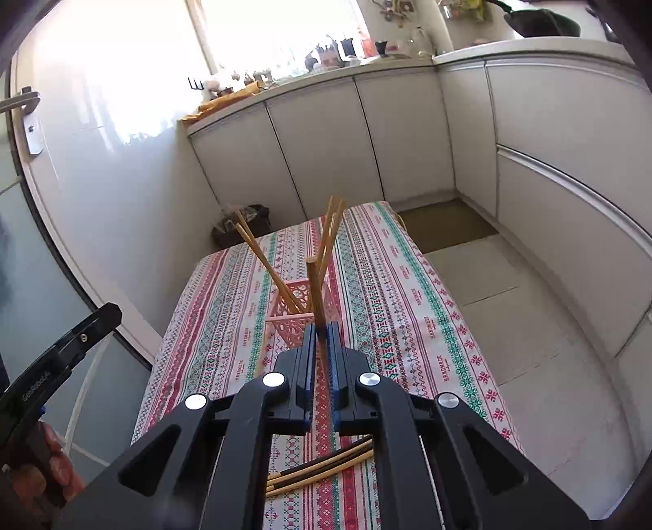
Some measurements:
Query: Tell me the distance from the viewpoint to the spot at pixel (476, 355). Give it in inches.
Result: 10.8in from the camera.
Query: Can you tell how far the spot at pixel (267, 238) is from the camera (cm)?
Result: It's about 70.2cm away.
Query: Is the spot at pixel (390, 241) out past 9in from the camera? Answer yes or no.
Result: yes
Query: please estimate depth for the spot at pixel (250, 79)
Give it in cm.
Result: It's about 121.8cm away.
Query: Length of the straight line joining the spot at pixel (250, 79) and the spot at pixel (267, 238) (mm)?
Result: Approximately 1273mm.
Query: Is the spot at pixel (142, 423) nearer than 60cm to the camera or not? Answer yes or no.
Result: yes
